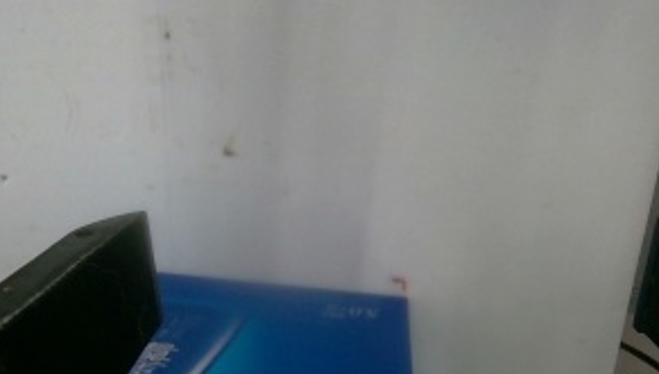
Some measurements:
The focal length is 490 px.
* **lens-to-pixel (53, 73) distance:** 31.3cm
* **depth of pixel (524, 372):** 31.8cm
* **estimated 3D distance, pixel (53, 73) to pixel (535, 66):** 29.0cm
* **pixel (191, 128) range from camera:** 30.9cm
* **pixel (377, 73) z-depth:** 28.8cm
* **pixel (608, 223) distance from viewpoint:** 29.0cm
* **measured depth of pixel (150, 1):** 29.6cm
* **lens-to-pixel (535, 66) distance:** 27.7cm
